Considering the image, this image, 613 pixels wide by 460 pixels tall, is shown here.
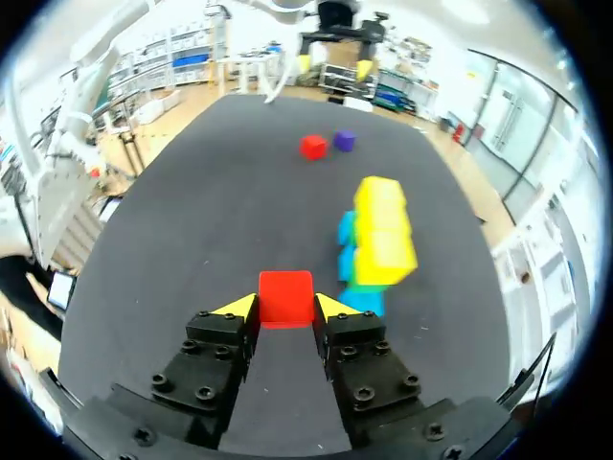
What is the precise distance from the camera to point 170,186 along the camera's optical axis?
10.23 inches

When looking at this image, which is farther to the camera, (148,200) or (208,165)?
(208,165)

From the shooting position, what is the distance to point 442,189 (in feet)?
1.058

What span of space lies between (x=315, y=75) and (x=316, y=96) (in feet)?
2.588

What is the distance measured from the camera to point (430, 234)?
0.247 meters

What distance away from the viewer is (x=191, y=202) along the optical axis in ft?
0.800

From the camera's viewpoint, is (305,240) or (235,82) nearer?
(305,240)

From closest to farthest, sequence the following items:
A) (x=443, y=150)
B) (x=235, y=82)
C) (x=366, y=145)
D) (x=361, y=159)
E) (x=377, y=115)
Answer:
(x=361, y=159) < (x=366, y=145) < (x=377, y=115) < (x=443, y=150) < (x=235, y=82)

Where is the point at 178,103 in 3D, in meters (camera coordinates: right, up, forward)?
(-2.003, 2.079, 2.649)

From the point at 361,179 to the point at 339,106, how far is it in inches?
14.30

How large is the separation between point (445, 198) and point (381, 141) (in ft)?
0.640

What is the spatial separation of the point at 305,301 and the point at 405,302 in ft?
0.497

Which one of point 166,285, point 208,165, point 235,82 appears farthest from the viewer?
point 235,82

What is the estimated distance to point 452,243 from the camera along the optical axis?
24.0 cm

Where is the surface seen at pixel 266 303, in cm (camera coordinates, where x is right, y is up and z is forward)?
(-1.4, -4.1, 9.8)

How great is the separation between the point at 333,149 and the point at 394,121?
1.171 feet

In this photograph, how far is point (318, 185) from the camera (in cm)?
28.3

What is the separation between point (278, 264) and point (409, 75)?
4.415 meters

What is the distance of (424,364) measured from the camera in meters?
0.140

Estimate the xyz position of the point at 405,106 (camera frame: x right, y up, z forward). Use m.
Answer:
(2.158, 2.255, 3.001)

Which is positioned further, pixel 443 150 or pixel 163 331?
pixel 443 150

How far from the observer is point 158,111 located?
2.244m

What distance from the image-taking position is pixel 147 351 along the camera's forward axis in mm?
128
